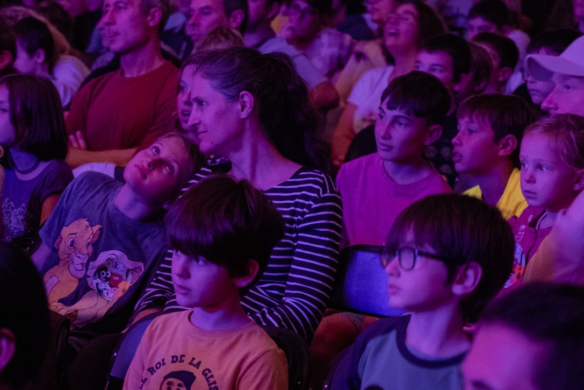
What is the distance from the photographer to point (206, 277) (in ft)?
8.45

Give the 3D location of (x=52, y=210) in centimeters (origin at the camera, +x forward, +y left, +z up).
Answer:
(368, 76, -5)

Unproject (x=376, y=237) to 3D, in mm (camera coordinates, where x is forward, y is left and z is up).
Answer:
(3839, -277, -140)

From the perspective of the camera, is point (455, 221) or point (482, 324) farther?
point (455, 221)

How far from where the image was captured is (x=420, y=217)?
2.28 meters

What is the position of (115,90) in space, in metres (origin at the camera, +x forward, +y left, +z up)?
(5.05, 0.77, 0.46)

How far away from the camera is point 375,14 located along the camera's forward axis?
6896mm

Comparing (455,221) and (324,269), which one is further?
(324,269)

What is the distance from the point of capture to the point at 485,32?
605 cm

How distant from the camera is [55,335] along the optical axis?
9.21ft

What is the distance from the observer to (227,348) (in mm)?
2557

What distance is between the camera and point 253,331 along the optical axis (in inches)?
102

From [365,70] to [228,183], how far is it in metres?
3.93

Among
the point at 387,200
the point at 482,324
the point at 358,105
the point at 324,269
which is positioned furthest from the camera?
the point at 358,105

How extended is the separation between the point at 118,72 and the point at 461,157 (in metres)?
1.90

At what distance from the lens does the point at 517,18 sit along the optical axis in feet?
23.3

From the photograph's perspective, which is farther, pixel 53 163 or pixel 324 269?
pixel 53 163

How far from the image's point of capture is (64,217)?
3.55 meters

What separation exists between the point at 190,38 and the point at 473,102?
9.88ft

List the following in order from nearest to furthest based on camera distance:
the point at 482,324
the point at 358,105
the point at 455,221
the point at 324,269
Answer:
1. the point at 482,324
2. the point at 455,221
3. the point at 324,269
4. the point at 358,105

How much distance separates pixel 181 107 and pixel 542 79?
1507 mm

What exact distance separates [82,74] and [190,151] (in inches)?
107

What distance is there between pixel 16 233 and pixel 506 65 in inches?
115
